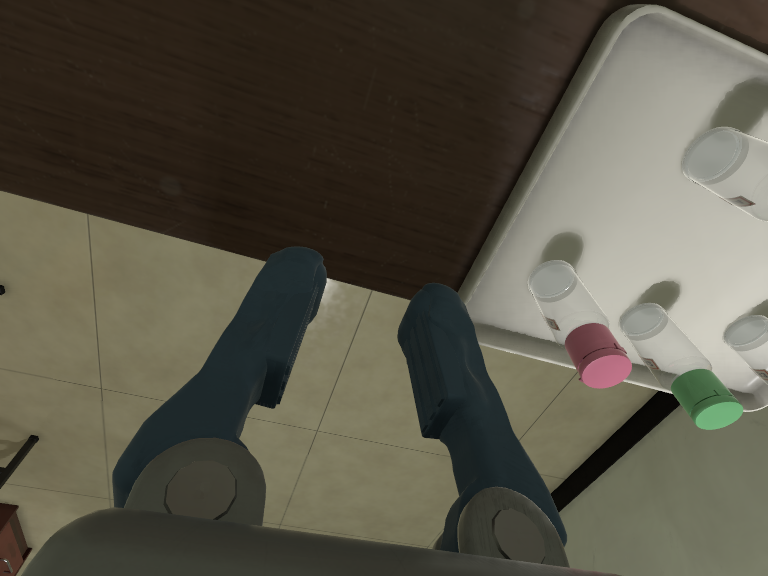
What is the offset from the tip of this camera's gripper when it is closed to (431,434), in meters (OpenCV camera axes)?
(0.017, 0.031, -0.025)

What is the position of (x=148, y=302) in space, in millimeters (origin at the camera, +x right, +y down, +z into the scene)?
(-728, 45, 1287)

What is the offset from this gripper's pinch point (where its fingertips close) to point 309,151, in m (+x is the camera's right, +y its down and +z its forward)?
(-0.036, -0.079, 0.108)

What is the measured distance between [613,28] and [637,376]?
24.2 centimetres

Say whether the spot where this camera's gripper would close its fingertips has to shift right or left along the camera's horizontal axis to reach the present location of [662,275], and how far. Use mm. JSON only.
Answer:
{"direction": "right", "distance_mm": 191}

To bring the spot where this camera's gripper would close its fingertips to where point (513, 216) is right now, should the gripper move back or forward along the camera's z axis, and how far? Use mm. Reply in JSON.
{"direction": "forward", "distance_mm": 108}

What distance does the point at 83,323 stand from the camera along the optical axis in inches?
52.50

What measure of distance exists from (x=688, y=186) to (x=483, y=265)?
125mm

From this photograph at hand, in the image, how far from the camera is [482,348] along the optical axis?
1.409m

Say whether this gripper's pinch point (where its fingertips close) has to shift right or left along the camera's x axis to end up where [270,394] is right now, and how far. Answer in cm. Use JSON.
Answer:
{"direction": "left", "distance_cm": 1.9}

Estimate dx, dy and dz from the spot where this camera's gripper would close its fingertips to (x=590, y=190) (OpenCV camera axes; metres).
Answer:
(0.126, -0.060, 0.119)

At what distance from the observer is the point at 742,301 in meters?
0.290

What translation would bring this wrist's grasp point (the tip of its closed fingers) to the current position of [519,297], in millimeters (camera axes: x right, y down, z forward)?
(99, 3, 164)

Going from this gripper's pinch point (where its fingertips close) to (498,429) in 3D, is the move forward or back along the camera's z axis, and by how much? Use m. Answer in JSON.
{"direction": "back", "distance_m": 0.034}

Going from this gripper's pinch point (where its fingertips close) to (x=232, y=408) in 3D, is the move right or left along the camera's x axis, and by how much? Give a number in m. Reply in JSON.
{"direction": "left", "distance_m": 0.021}

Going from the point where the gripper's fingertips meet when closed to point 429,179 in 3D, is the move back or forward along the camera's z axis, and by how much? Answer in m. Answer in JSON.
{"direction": "forward", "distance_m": 0.118}

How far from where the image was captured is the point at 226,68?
207 millimetres

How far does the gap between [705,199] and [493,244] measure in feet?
0.422

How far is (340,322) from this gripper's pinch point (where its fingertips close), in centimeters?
122.8

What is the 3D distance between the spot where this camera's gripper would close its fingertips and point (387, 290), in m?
0.163
